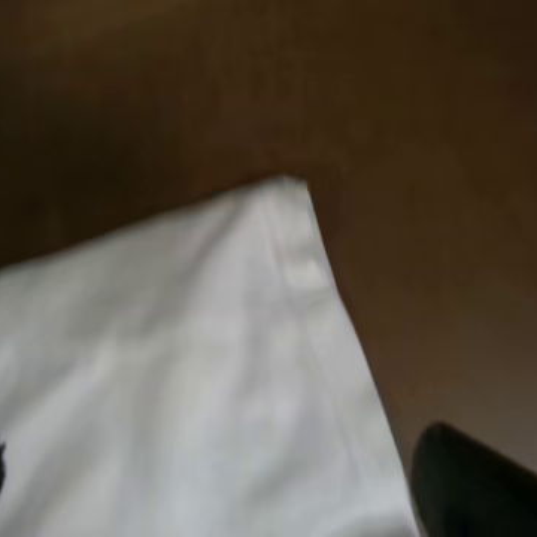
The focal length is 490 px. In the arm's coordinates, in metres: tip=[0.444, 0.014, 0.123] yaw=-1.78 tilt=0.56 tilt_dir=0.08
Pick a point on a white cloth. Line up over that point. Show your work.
White cloth: pixel (154, 349)
Going straight down, the gripper lands at: (258, 373)
Offset right in the picture ≈ -0.049 m
Offset up in the picture ≈ 0.010 m
Picture right, in the arm's axes = (cos(yaw), sin(yaw)) = (cos(-1.78), sin(-1.78)) = (-0.208, -0.978)
Picture up, in the arm's axes = (-sin(yaw), cos(yaw)) = (0.978, -0.208)
Move = offset right * picture right + offset up * picture up = -0.049 * (-0.208, -0.978) + 0.010 * (0.978, -0.208) = (0.020, 0.046) m
Goal = tip + move = (0.444, 0.014) + (0.020, 0.046) = (0.464, 0.060) m
Distance to move = sqrt(0.020^2 + 0.046^2) = 0.050 m
Already lined up (within 0.02 m)? 0.050 >= 0.02, so no
